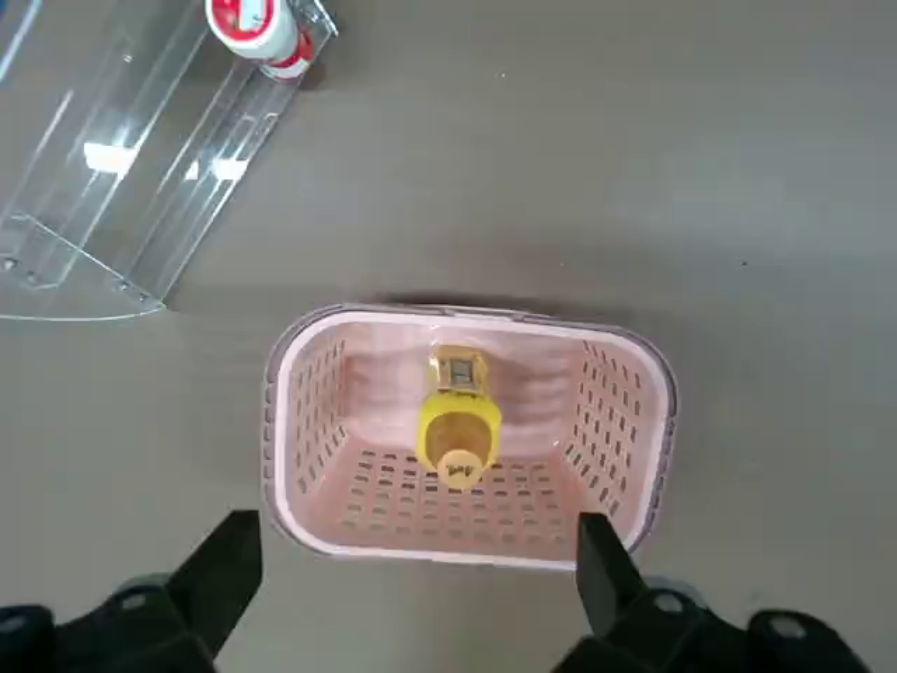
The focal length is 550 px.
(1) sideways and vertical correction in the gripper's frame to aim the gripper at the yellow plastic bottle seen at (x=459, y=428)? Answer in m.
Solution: 0.010 metres right / 0.035 metres down
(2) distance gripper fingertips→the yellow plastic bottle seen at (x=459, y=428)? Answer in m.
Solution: around 0.219 metres
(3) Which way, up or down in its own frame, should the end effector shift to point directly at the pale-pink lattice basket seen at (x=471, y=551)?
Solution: down
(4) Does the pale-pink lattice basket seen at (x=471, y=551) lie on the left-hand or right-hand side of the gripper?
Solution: right
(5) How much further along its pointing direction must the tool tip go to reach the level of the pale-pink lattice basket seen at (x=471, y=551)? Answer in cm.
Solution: around 26.0 centimetres
